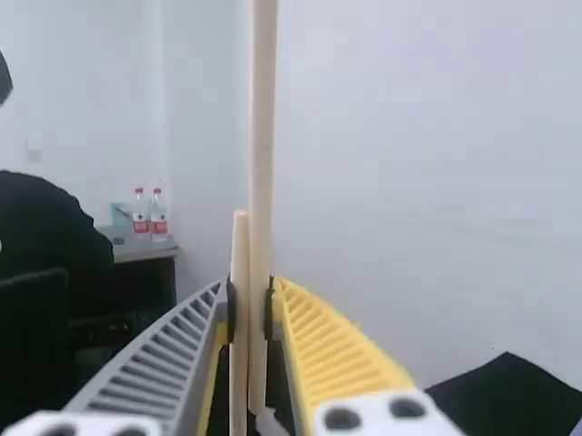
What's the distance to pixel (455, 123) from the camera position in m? 0.757
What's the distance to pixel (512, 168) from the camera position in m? 0.683
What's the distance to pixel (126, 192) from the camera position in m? 1.856
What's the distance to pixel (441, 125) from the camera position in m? 0.783
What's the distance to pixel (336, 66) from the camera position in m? 1.001
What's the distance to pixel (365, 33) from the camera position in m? 0.917
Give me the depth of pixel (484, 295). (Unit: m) 0.741
